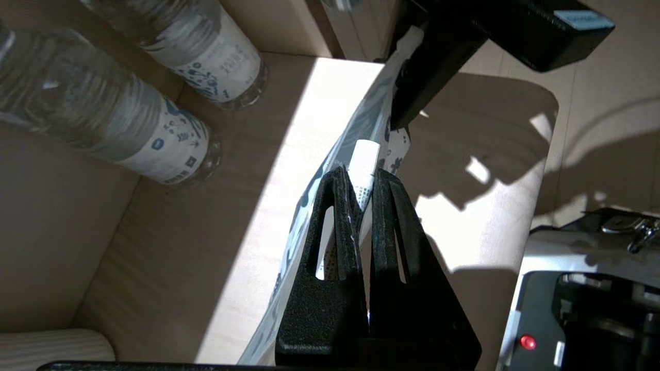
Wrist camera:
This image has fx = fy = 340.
distance from camera to the spot at pixel column 168, row 260? (Unit: centimetres)

About 31.0cm.

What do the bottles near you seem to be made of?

They look like clear plastic.

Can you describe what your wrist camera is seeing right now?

Two black gripper fingers reach over a light wood-look surface, with a small white object at their tips and a long, shiny strip of packaging-like material beneath them. Two clear bottles with white and blue labels are at the upper left, and a second black mechanical part is at the top. At the lower right there is some black and white equipment with a red button-like spot.

So how far away from us is the spot at pixel column 608, row 113 in this picture? (Unit: centimetres)

Estimated at 94.2cm.

Which has the larger distance to the camera, the spot at pixel column 243, row 200 or the spot at pixel column 558, row 260?

That would be the spot at pixel column 558, row 260.

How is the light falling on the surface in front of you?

A bright patch of light crosses the surface, with strong dark shadows on either side.

How far off is the wooden shelf board @ column 206, row 232 from whoever took this picture? (Unit: centimetres)

Somewhere near 30.5cm.

